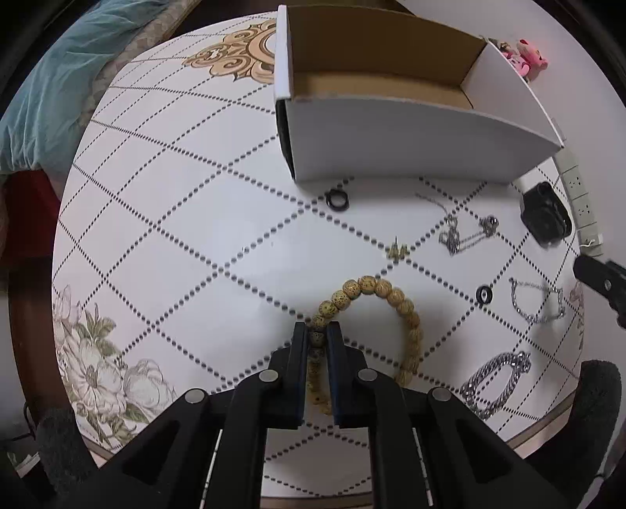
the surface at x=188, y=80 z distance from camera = 6 in
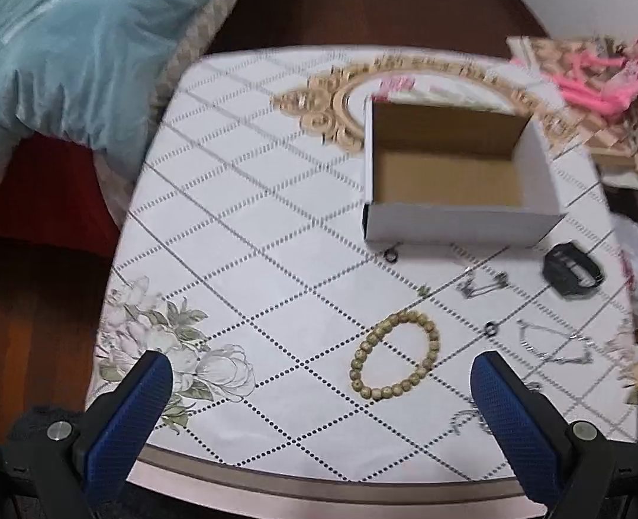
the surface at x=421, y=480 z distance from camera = 10 in
